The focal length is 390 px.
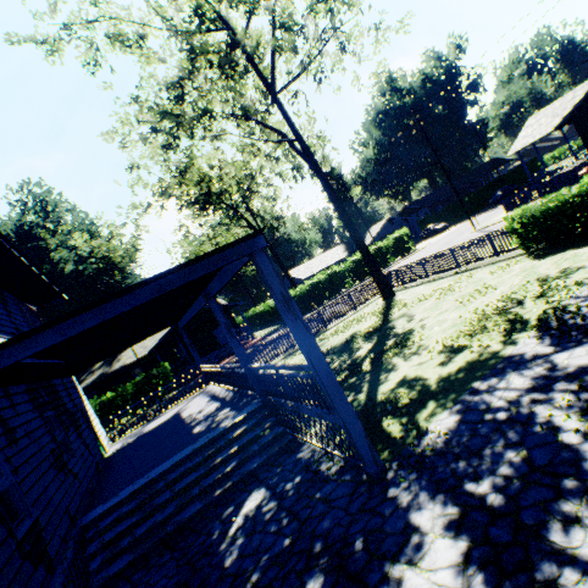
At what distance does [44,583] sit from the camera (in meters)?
6.58

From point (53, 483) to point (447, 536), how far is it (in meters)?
8.48

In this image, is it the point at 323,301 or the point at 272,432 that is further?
the point at 323,301

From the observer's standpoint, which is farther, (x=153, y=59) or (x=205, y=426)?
(x=153, y=59)

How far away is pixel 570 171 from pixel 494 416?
28.9 metres

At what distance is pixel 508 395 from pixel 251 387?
7.43 metres

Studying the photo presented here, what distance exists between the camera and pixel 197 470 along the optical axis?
9521 mm

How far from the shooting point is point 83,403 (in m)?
17.3

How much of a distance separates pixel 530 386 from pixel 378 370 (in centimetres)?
539

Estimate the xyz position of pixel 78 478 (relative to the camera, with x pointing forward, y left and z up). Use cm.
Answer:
(1112, 565, -488)

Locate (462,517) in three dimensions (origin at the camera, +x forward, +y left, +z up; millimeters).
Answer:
(4663, -2052, -2690)

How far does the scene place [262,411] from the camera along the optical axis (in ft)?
34.3

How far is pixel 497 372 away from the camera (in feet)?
24.5

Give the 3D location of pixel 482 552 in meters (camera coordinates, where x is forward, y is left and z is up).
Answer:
(4.10, -2.01, -2.73)

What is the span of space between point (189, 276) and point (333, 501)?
431 centimetres

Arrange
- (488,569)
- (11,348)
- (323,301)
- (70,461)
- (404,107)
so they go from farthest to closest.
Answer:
(404,107) → (323,301) → (70,461) → (11,348) → (488,569)

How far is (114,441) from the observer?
1862 cm

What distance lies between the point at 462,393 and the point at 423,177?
77.5 meters

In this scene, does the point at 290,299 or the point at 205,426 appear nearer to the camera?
the point at 290,299

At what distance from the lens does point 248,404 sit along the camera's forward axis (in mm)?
11646

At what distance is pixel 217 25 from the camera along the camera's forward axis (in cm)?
2019

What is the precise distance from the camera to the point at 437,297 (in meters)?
16.6

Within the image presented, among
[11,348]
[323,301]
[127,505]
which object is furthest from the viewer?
[323,301]
